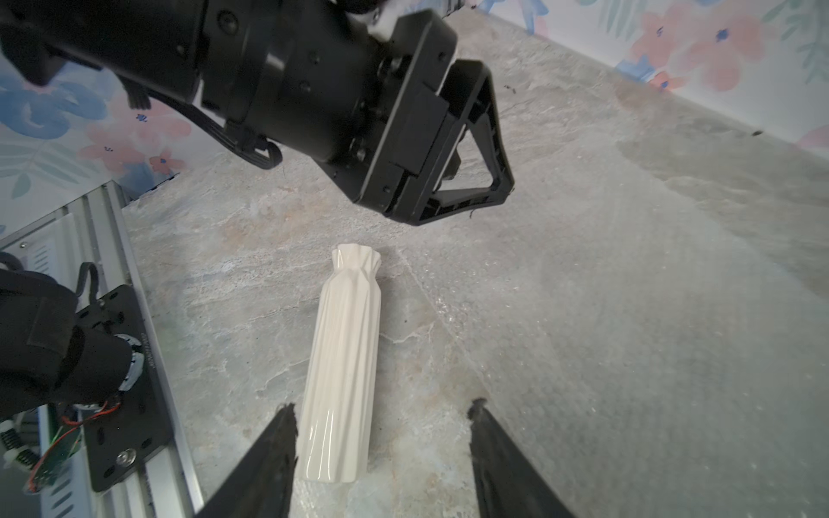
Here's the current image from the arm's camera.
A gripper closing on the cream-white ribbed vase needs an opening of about 59 millimeters.
